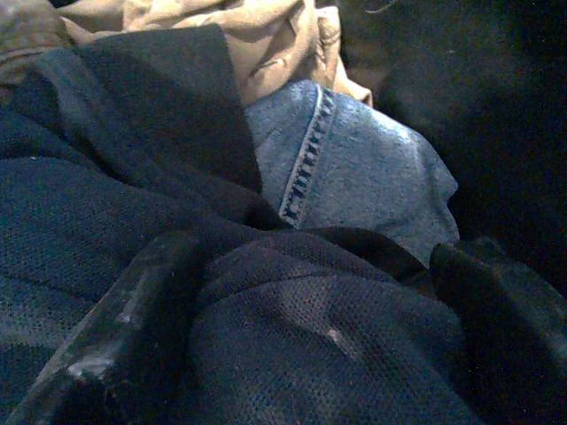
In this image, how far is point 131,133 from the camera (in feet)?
0.408

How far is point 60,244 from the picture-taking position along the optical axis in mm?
87

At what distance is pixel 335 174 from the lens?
193mm

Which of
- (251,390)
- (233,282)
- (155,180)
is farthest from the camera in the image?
(155,180)

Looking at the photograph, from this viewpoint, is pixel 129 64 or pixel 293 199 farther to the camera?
pixel 293 199

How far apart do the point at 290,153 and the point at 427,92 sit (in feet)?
0.270

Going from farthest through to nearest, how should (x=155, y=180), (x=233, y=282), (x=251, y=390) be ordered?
1. (x=155, y=180)
2. (x=233, y=282)
3. (x=251, y=390)

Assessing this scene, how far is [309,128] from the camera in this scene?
7.60 inches

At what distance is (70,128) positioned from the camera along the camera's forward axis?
117 mm

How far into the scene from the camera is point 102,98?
0.122m

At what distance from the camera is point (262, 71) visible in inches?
7.38

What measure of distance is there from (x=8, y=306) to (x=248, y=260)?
0.053 metres

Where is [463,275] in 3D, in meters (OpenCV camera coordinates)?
(0.042, 0.015, 0.084)

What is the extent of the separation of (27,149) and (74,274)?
0.049 metres

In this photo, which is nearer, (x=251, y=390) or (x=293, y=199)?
(x=251, y=390)

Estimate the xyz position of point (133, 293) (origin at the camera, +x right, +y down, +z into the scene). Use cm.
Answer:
(-3.0, 1.6, 7.1)

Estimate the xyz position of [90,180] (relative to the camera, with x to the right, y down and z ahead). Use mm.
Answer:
(-56, -8, 102)

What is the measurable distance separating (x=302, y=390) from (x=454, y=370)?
3.5 cm

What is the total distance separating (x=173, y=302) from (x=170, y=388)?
0.017m

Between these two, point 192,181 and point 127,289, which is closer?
point 127,289

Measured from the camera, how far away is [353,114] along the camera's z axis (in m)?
0.206

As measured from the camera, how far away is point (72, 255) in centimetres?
8.7

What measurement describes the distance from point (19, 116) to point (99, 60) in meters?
0.032
